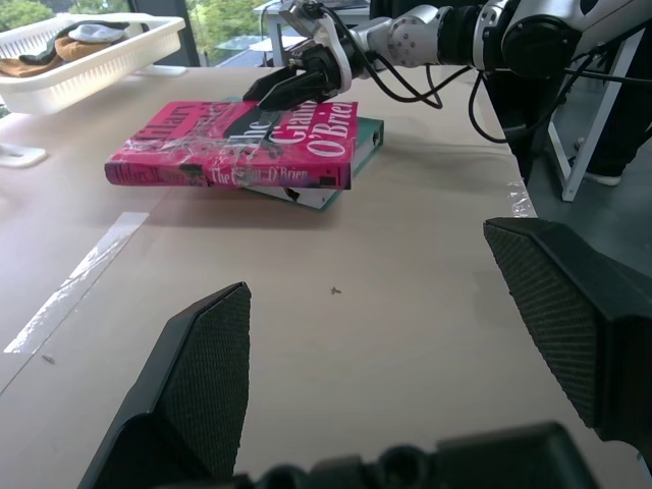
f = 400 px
Nearer to camera: the surface at <6, 352>, or the surface at <38, 275>?
a: the surface at <38, 275>
b: the surface at <6, 352>
b
From the camera's point of view, how much farther is the surface at <124, 274> than the surface at <169, 391>?
a: 7.7 cm
b: 4.1 cm
c: 14.4 cm
d: 26.9 cm
d
Judge whether the surface at <138, 290> lies more than 60 cm away from the camera.
a: Yes
b: No
b
The surface at <630, 351> is how far from the camera?
a: 6.3 cm
b: 3.8 cm
c: 10.2 cm
a
What is the distance between the camera and the surface at <582, 354>?
a: 3.6 cm
b: 1.9 cm
c: 6.8 cm
c
The surface at <124, 274> to the surface at <630, 351>, how far?
a: 66.6 cm
b: 18.1 cm
c: 34.7 cm
c
